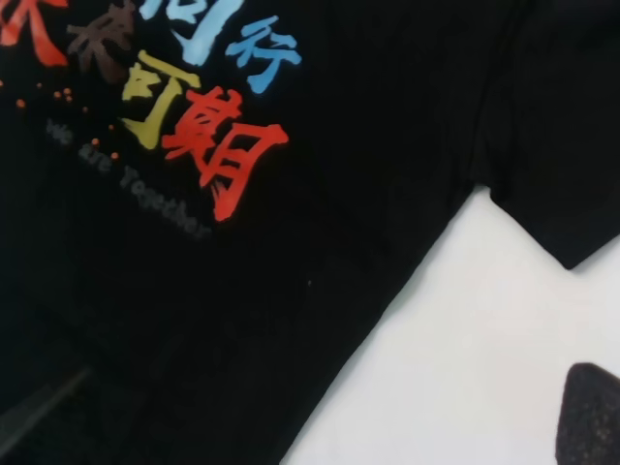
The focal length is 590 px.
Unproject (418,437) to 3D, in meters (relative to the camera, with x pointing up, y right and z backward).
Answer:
(-0.114, 0.059, -0.334)

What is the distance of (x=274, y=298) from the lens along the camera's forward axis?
1.144 feet

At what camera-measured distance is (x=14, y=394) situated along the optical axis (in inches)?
14.74

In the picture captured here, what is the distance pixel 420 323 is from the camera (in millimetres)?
336

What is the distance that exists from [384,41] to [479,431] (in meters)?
0.228

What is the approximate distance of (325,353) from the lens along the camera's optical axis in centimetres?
34.2

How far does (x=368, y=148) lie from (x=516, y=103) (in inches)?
3.36

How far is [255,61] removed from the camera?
0.359 meters

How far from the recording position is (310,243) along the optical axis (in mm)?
347

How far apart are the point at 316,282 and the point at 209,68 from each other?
14.6 cm

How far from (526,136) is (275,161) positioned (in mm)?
143

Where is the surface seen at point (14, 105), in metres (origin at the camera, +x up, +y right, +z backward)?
(0.083, -0.191, -0.383)

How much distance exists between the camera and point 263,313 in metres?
0.349

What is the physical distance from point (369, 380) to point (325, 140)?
0.464ft

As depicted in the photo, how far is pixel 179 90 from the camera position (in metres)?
0.364

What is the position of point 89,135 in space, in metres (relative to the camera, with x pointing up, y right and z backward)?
(0.062, -0.140, -0.373)

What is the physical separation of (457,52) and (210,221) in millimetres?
174

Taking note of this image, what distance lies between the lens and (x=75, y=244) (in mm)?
372
